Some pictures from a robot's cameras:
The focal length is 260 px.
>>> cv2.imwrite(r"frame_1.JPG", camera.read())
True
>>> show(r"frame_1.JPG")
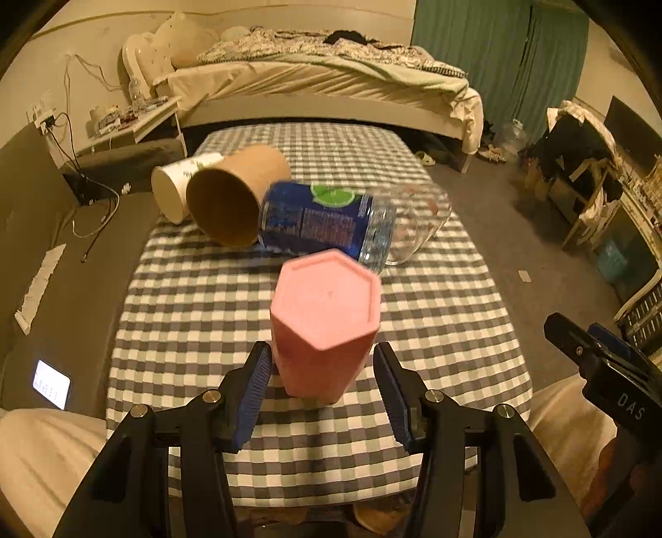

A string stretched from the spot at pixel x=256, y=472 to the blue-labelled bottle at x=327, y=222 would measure 191 mm.
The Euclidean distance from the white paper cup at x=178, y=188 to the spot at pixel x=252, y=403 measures 226 mm.
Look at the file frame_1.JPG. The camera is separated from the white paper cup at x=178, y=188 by 216 mm.
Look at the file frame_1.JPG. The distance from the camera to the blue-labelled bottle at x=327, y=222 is 192 mm.
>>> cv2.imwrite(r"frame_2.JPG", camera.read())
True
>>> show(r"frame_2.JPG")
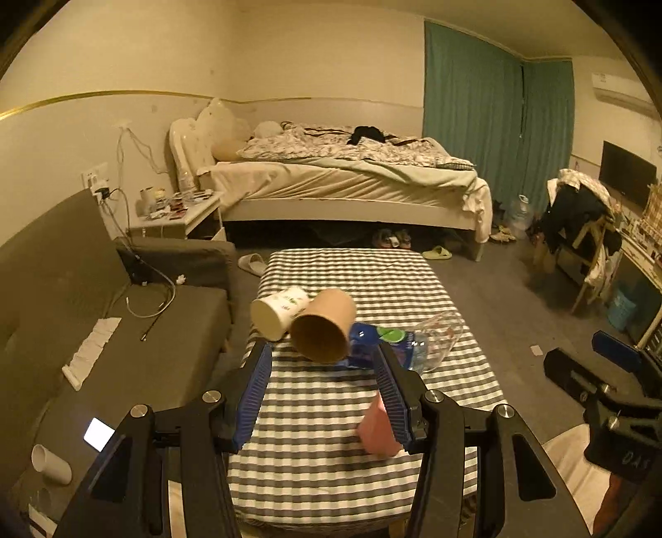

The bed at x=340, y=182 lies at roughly 1418 mm from the camera.
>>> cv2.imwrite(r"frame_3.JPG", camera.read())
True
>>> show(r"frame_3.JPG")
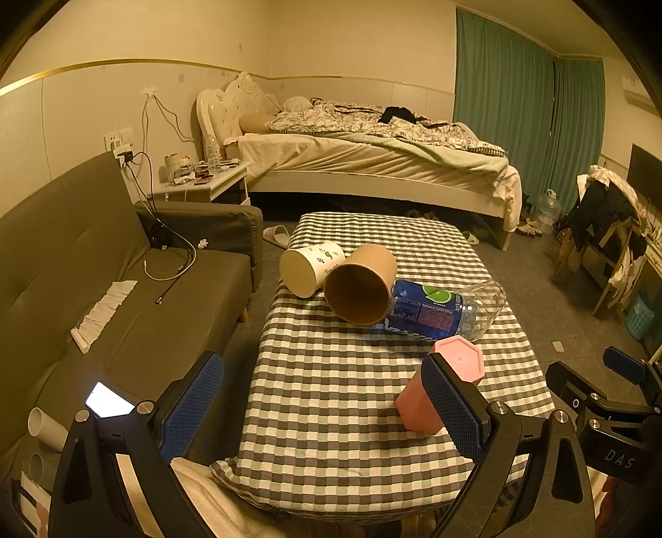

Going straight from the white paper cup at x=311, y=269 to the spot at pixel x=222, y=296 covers 455 mm.
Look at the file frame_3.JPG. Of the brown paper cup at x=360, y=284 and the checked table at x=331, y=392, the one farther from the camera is the brown paper cup.
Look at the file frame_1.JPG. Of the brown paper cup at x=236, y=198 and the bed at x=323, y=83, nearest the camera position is the brown paper cup.
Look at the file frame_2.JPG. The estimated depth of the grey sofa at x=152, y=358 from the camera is 580 mm.
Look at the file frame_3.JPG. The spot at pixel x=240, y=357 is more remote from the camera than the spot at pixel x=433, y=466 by 673 mm.
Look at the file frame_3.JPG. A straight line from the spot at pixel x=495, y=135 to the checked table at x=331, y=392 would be 3443 mm long.
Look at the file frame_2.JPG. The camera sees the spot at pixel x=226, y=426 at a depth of 67 mm.
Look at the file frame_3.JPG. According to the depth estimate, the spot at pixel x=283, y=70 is 2057 mm from the camera.
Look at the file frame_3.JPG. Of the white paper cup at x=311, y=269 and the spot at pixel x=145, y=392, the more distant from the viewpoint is the spot at pixel x=145, y=392.
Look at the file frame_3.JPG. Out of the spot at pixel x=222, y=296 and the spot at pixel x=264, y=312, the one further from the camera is the spot at pixel x=264, y=312.
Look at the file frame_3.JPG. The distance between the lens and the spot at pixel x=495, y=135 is 2170 mm.
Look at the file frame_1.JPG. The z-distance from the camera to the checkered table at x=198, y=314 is 200 mm.
